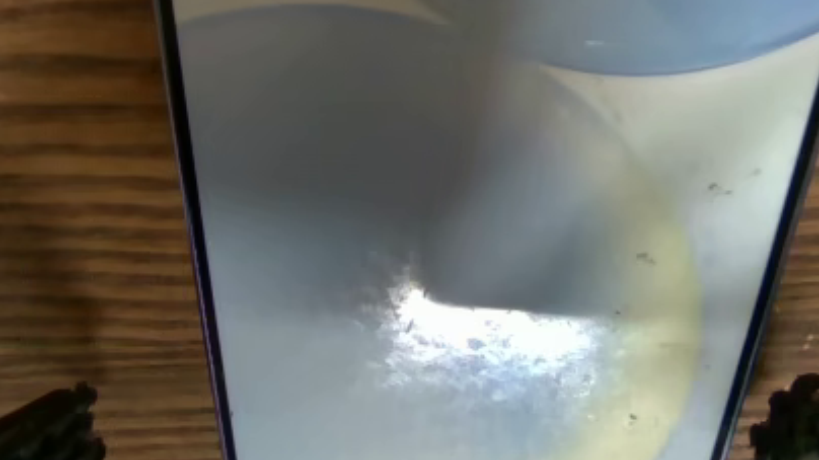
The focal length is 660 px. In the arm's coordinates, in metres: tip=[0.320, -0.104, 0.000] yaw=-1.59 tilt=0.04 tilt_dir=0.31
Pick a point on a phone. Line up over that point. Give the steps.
Phone: at (505, 35)
Where the gripper would land: (405, 409)
Error right in the image ≈ 0.012 m
Error up in the image ≈ 0.055 m
Image right, in the arm's axes = (cos(yaw), sin(yaw)) = (cos(-1.59), sin(-1.59)) = (-0.019, -1.000)
Image up, in the arm's axes = (-sin(yaw), cos(yaw)) = (1.000, -0.019)
Move = error right × image right + error up × image up = 0.012 × (-0.019, -1.000) + 0.055 × (1.000, -0.019) = (0.055, -0.013) m
New position = tip + move = (0.320, -0.104) + (0.055, -0.013) = (0.375, -0.117) m
Length of the move = √(0.055² + (-0.013)²) = 0.057 m
Lined up before the move (within 0.02 m)? 0.057 ≥ 0.02, so no
